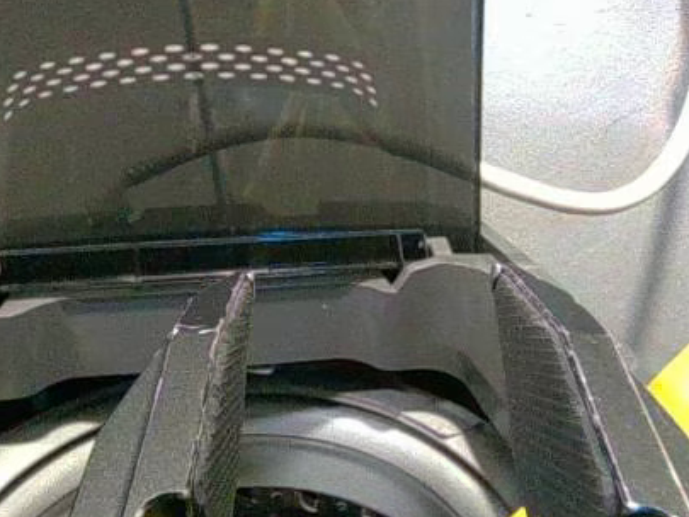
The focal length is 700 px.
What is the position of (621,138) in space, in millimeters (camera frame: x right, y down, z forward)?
(299, -131, 766)

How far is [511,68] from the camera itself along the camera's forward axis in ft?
2.339

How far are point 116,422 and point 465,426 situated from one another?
506 millimetres

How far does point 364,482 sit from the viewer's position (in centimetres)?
61.1

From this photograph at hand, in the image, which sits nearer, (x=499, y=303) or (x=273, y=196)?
(x=499, y=303)

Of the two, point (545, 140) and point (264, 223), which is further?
point (545, 140)

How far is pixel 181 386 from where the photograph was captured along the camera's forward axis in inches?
3.21

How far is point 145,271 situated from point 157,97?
0.432ft

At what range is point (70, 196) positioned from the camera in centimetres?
50.5

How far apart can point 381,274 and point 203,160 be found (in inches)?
6.47

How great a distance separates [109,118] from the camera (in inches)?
19.32

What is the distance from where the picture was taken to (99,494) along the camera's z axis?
0.072m

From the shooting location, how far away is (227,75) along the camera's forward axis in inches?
19.60

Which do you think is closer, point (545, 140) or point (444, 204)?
point (444, 204)

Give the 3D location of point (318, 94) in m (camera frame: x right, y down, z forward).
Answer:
(-0.020, -0.125, 0.518)

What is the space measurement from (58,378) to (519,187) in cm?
39.2

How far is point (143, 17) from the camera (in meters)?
0.467
